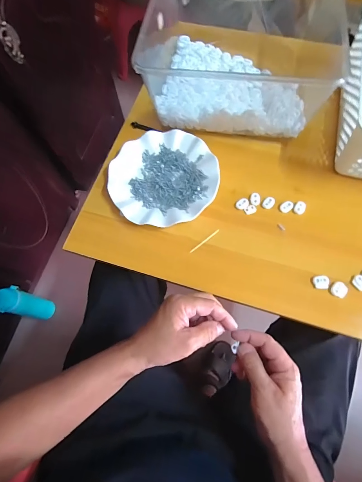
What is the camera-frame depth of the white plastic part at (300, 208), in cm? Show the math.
Edges: (299, 201), (299, 215)
Physical size across the view ≈ 2.3 cm
Size in the image = 215 − 201 = 14 px
Focal length ≈ 280 px
Depth = focal length × physical size ÷ size in the image = 280 × 2.3 ÷ 14 = 46.0 cm
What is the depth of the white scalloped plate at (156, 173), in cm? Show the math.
Edges: (107, 178), (220, 178)
Physical size across the view ≈ 19.4 cm
Size in the image = 220 − 107 = 113 px
Depth = focal length × physical size ÷ size in the image = 280 × 19.4 ÷ 113 = 48.1 cm
